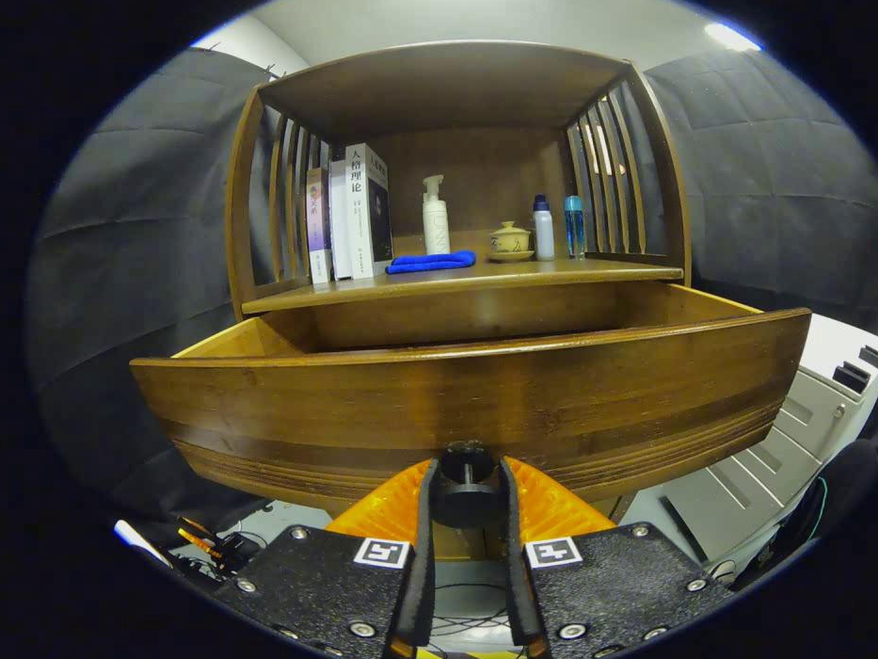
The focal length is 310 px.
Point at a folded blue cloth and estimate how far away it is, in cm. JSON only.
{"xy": [432, 262], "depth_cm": 48.3}
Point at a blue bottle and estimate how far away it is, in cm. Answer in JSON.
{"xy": [575, 227], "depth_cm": 52.8}
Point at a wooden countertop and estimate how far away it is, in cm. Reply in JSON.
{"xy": [573, 274], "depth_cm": 29.5}
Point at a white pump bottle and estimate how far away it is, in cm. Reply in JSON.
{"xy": [435, 217], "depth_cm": 50.0}
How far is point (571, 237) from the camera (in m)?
0.542
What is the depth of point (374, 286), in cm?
30.7
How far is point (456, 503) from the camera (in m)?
0.116
